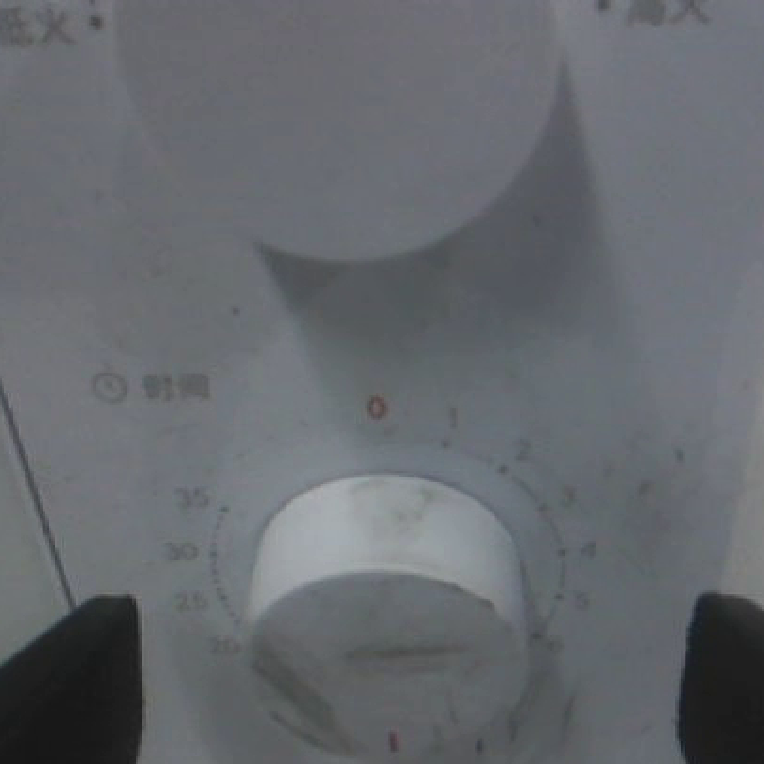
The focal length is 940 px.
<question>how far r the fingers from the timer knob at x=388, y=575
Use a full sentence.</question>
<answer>Distance from the claw tips to the timer knob at x=388, y=575 is estimated at 1.5 centimeters.</answer>
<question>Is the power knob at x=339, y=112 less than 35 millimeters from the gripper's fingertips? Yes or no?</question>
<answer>no</answer>
